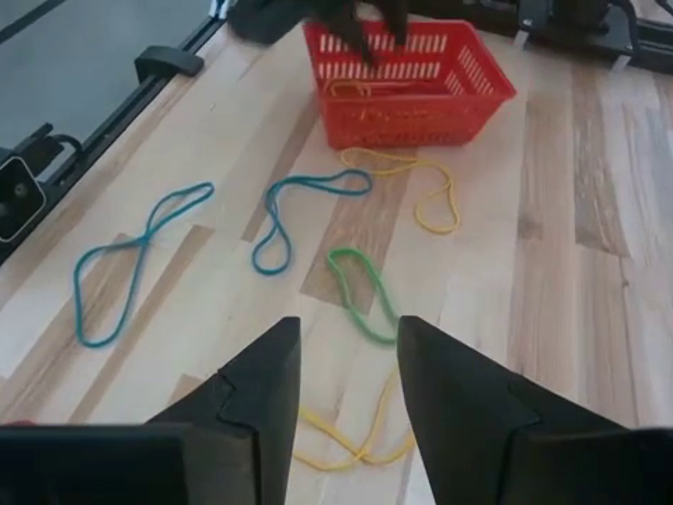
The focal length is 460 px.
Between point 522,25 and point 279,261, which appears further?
point 522,25

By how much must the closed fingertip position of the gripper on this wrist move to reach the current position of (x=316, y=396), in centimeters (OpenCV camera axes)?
(-1.5, 6.1, 14.6)

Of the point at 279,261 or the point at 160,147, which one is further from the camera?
the point at 160,147

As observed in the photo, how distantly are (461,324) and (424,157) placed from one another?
0.155 meters

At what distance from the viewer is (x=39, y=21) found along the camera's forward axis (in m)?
1.924

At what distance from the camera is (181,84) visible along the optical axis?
15.99 inches

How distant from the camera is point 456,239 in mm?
338

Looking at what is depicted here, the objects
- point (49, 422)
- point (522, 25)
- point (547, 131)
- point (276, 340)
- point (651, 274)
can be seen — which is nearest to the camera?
point (276, 340)

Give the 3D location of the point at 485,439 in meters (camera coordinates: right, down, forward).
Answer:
(0.021, 0.027, 0.066)

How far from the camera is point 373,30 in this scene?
0.411 metres

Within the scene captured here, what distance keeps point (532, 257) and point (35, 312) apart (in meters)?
0.332

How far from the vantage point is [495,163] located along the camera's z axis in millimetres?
393

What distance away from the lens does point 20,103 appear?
1.590m

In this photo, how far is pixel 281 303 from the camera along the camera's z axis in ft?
0.941

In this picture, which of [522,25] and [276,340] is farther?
[522,25]

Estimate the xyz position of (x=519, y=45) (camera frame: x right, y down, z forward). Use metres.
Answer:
(0.200, -0.227, 0.511)

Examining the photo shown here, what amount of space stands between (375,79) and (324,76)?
0.160 feet

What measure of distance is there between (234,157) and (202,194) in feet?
0.151

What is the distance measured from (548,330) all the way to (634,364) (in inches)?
2.12

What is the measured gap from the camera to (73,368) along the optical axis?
0.805ft

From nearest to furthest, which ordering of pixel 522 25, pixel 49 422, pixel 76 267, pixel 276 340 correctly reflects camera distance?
pixel 276 340 → pixel 49 422 → pixel 76 267 → pixel 522 25

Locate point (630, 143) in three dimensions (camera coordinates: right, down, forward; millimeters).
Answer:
(268, -99, 432)

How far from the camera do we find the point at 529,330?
0.299 metres

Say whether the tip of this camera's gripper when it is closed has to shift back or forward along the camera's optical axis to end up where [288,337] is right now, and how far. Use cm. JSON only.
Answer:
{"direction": "back", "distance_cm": 1.9}

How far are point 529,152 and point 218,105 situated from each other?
0.904ft

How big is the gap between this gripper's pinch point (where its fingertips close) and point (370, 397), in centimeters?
16.3

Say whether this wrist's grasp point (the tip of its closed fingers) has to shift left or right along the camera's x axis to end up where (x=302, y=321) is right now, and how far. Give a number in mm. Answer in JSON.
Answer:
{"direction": "left", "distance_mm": 25}
